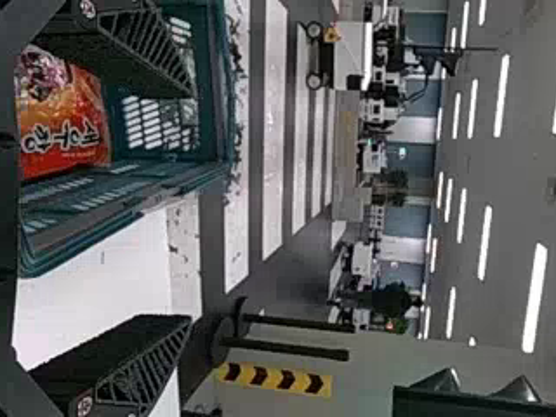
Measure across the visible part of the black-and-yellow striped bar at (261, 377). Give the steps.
Actual size ≈ 79.4 cm
Edge pixels: (216, 371), (331, 387)
Size in pixels = √((331 - 216)² + (387 - 371)²) = 116 px
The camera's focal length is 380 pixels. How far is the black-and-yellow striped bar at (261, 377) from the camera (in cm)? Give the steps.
Distance from the camera = focal length · actual size / size in pixels = 380 · 79.4 / 116 = 260.1 cm
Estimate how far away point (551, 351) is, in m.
3.475
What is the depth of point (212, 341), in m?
2.422
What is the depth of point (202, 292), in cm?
229.0
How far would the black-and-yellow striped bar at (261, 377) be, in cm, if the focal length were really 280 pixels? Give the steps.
Distance from the camera = focal length · actual size / size in pixels = 280 · 79.4 / 116 = 191.7 cm
